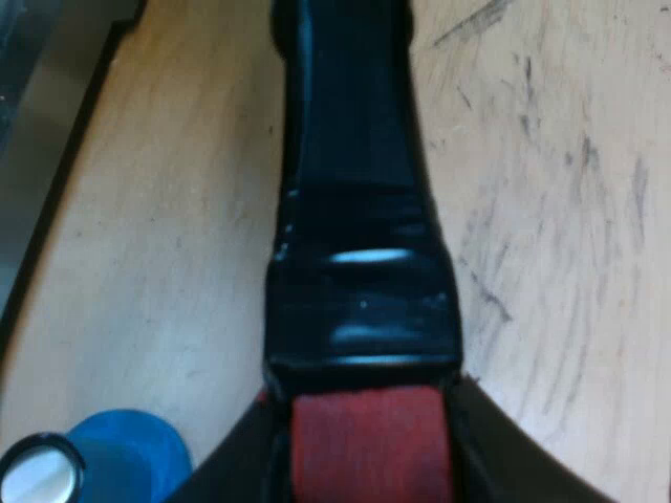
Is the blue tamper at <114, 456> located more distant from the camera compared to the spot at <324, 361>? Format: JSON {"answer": true}
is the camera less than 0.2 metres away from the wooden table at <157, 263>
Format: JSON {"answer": false}
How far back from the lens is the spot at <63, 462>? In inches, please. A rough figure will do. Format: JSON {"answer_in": 6}
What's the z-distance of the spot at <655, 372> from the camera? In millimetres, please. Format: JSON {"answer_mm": 235}
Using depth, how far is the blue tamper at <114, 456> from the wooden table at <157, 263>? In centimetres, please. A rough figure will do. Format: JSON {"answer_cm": 8}
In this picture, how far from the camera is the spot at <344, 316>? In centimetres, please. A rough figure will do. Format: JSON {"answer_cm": 9}
